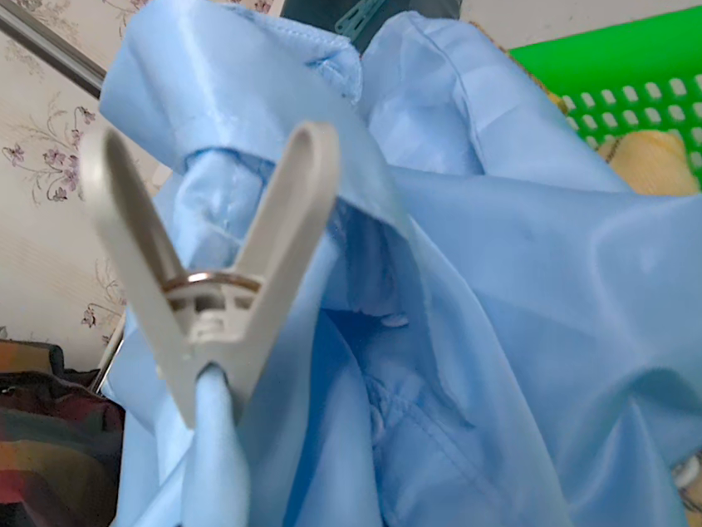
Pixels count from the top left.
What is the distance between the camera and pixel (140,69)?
13cm
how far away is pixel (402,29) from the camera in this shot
27cm
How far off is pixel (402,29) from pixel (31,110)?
49cm
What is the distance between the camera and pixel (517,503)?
14cm
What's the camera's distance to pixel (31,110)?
57cm
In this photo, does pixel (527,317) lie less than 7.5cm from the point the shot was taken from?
no
